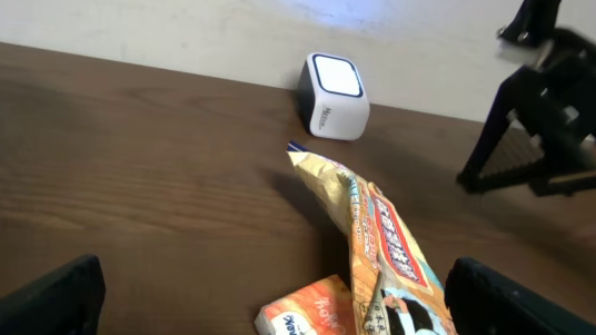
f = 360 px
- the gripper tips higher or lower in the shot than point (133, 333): higher
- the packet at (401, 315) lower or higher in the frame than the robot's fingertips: lower
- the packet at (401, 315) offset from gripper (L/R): right by 7.8 centimeters
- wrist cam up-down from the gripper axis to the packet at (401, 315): down by 11.3 centimeters
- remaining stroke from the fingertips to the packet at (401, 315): 7.9 centimeters
